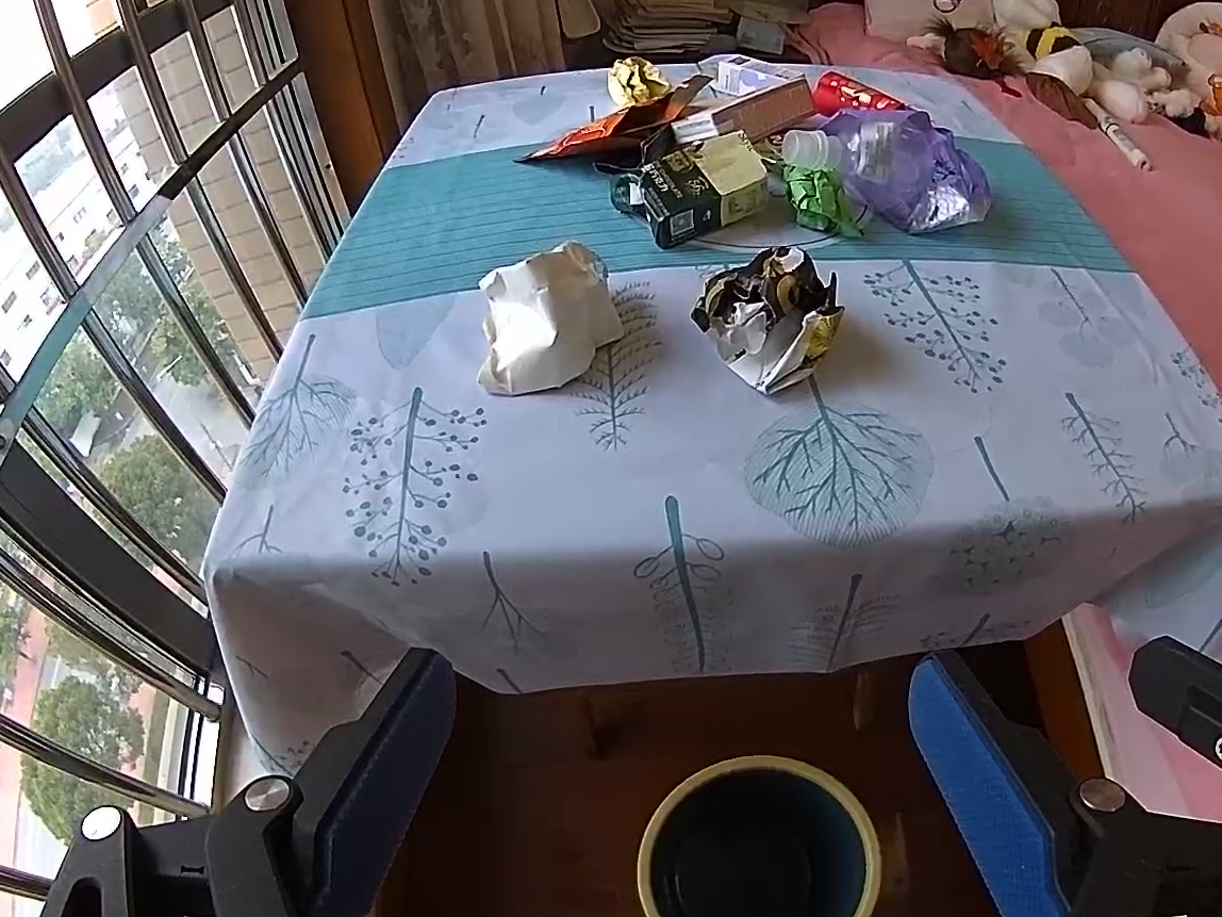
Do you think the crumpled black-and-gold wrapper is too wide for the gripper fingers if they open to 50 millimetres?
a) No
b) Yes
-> b
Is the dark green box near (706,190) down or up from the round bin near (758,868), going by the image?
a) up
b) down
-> a
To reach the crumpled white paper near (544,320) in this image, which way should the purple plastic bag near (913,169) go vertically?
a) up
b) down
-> b
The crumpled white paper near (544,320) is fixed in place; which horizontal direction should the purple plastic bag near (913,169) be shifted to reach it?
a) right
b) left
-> b
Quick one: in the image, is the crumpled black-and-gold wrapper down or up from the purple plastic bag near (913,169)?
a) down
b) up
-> a
